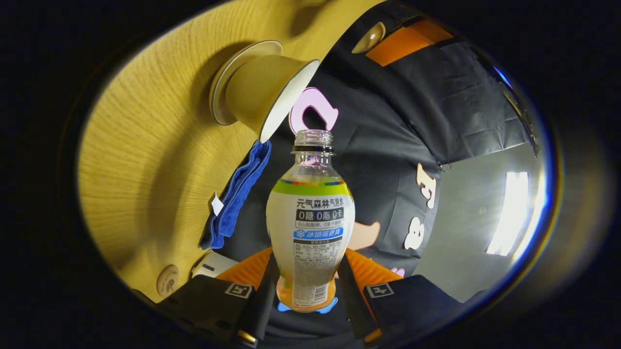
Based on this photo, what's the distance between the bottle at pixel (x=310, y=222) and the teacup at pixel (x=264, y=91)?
Approximately 90 mm
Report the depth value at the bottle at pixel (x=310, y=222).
Approximately 84 mm
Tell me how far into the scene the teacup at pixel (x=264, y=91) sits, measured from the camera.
Approximately 76 mm
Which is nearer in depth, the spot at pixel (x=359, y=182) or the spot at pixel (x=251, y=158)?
The spot at pixel (x=251, y=158)
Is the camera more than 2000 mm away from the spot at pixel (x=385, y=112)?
Nope
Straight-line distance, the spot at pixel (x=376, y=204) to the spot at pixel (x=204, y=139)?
Approximately 845 mm
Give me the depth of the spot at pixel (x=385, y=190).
Approximately 833 mm
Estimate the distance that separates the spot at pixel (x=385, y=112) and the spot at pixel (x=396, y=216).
Approximately 725 mm
